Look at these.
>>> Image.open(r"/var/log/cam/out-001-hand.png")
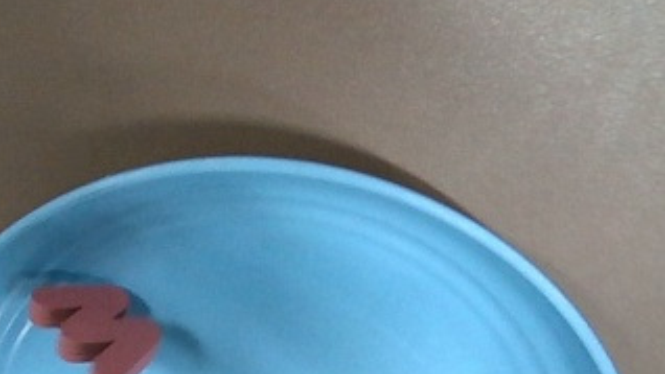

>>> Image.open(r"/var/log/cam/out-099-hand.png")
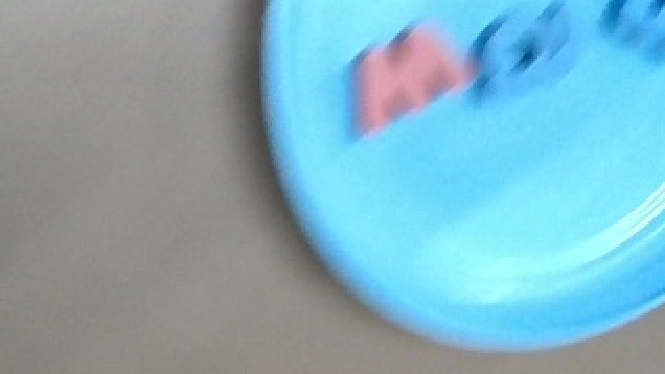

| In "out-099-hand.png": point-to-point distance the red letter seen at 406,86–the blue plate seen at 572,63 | 2 inches |
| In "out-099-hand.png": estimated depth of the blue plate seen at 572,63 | 10 inches |
